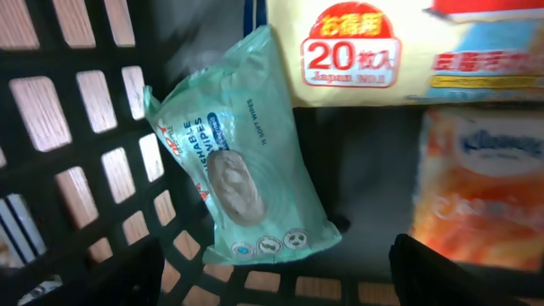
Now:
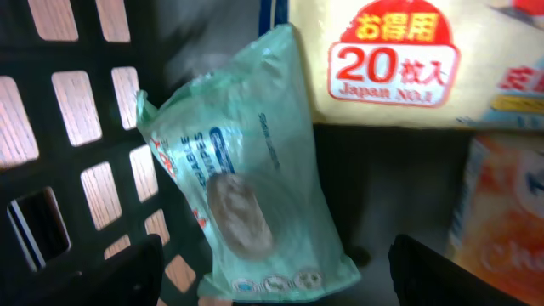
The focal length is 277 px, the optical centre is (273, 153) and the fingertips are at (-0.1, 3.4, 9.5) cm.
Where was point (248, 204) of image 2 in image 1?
[241, 177]
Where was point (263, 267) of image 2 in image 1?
[257, 231]
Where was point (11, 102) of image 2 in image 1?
[47, 98]
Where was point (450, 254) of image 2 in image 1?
[412, 210]
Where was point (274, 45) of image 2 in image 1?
[256, 43]
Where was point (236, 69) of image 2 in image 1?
[227, 64]
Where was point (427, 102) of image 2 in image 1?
[381, 84]
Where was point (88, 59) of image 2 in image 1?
[103, 61]
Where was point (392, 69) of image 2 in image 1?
[351, 58]
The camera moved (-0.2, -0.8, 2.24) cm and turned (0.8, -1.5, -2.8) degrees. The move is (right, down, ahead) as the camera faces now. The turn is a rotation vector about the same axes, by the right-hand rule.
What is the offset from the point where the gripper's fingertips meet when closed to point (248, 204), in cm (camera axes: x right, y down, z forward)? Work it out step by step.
Match in image 1: (241, 177)
Lens distortion: small
Corrected for the turn = (241, 177) rotated by (-0.8, 1.5, 2.8) degrees = (247, 179)
Parallax in y = 179 − 204 = -25 px
Pixels from centre = 179 − 153 = 26 px
Depth = (focal length × move down − pixels from centre × move ahead) ÷ parallax = (277 × (-0.8) − 26 × 2.24) ÷ (-25) = (-221.6 − 58.24) ÷ (-25) = -279.84 ÷ (-25) = 11.2 cm
Right of the camera = (x − centre x) × depth ÷ focal length = (248 − 273) × 11.2 ÷ 277 = -1.0 cm
Down from the camera = (y − centre y) × depth ÷ focal length = (204 − 153) × 11.2 ÷ 277 = 2.1 cm
From the fingertips = (right, down, depth) − fingertips = (-1.0, 2.1, 11.2) − (-0.1, 3.4, 9.5) = (-0.9, -1.3, 1.7) cm
Would closing now pinch that exact spot? no
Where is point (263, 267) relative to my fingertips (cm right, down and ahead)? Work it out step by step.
Match in image 1: (257, 231)
Lens distortion: small
Corrected for the turn = (257, 231) rotated by (-0.8, 1.5, 2.8) degrees = (260, 234)
Parallax in y = 234 − 267 = -33 px
Pixels from centre = 234 − 153 = 81 px
Depth = (focal length × move down − pixels from centre × move ahead) ÷ parallax = (277 × (-0.8) − 81 × 2.24) ÷ (-33) = (-221.6 − 181.44) ÷ (-33) = -403.04 ÷ (-33) = 12.2 cm
Right of the camera = (x − centre x) × depth ÷ focal length = (263 − 273) × 12.2 ÷ 277 = -0.4 cm
Down from the camera = (y − centre y) × depth ÷ focal length = (267 − 153) × 12.2 ÷ 277 = 5.0 cm
From the fingertips = (right, down, depth) − fingertips = (-0.4, 5.0, 12.2) − (-0.1, 3.4, 9.5) = (-0.3, 1.6, 2.7) cm
Would closing now pinch that exact spot? no
